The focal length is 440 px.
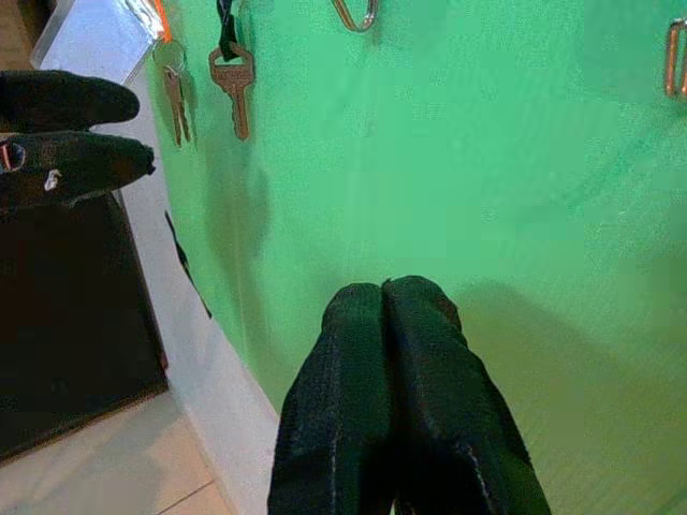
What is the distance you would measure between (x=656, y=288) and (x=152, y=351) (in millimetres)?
914

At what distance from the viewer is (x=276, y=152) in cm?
20.9

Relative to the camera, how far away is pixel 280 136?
20.0 cm

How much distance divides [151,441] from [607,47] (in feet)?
3.206

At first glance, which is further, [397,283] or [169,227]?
[169,227]

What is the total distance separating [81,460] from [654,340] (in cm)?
102.2

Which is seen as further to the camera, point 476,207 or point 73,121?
point 73,121

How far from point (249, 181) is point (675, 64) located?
0.664 ft

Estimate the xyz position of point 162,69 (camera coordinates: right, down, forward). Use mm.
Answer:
(-113, -120, 273)

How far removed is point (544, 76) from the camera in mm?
96

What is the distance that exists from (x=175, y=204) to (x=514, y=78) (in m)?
0.348

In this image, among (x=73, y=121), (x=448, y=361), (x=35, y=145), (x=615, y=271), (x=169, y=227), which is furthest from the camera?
(x=169, y=227)

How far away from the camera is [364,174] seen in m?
0.160

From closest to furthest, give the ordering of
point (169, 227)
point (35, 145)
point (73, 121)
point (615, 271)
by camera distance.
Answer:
point (615, 271), point (35, 145), point (73, 121), point (169, 227)

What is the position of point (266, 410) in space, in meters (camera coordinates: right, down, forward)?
(-0.063, 0.131, 0.369)

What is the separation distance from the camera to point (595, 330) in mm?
105

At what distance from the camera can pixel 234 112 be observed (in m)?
0.217

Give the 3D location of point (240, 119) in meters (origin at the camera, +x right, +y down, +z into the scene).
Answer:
(-0.050, -0.070, 0.219)

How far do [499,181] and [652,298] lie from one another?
0.044m

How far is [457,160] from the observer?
0.123m

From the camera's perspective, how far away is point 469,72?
111 mm

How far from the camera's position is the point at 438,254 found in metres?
0.140

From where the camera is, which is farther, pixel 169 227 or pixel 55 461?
pixel 55 461
